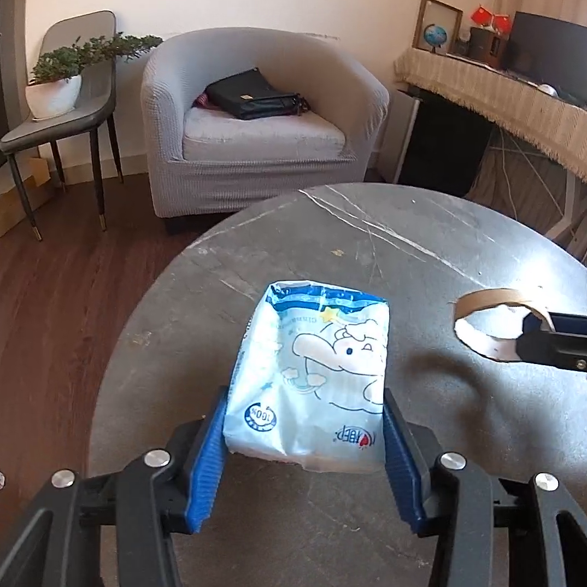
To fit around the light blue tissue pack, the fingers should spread 0.053 metres.
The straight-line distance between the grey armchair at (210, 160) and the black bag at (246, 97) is 0.315 metres.
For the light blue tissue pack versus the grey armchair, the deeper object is the grey armchair.
